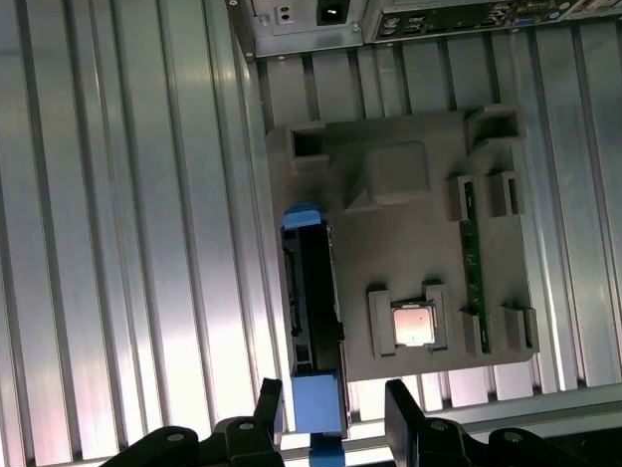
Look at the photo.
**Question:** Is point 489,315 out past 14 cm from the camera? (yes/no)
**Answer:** Yes

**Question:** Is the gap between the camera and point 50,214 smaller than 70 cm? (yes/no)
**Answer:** Yes

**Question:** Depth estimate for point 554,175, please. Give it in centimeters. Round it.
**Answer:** 34 cm

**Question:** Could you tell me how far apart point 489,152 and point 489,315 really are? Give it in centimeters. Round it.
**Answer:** 13 cm

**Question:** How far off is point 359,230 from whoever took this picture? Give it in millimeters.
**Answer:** 330 mm

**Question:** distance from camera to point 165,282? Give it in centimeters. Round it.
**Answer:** 33 cm

